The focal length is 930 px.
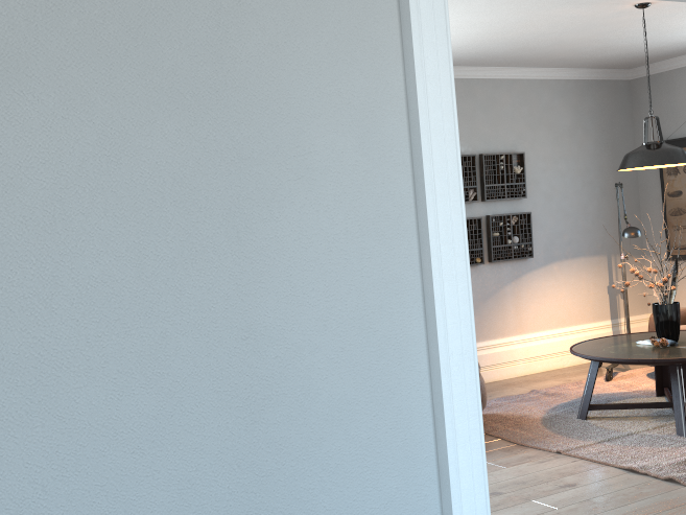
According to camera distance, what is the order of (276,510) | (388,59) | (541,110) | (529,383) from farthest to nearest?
(541,110) > (529,383) > (388,59) > (276,510)

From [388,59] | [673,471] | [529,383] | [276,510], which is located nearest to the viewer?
[276,510]

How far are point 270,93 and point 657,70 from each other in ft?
24.2

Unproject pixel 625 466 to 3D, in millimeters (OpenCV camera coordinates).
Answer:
(1526, 1126, 4941)

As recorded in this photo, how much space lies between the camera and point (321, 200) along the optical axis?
6.86 feet

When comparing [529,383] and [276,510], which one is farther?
[529,383]

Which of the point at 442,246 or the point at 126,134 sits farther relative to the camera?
the point at 442,246

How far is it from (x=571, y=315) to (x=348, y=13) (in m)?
6.82

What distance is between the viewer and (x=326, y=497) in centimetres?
209

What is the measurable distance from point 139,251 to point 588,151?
7.35 m

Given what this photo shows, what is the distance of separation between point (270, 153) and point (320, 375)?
51cm

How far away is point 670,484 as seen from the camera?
463cm

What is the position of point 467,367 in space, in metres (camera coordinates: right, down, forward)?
(0.30, 0.27, 2.25)

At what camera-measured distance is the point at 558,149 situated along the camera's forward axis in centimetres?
847

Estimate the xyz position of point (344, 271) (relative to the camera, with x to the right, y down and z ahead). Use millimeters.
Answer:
(3, 31, 2115)

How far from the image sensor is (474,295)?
315 inches

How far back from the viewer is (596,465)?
5.11 metres

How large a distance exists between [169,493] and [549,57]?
663 centimetres

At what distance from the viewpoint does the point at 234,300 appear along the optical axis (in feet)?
6.53

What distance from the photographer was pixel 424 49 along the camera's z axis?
7.21ft

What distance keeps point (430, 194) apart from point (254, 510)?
2.68 feet

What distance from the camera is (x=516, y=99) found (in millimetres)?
8251
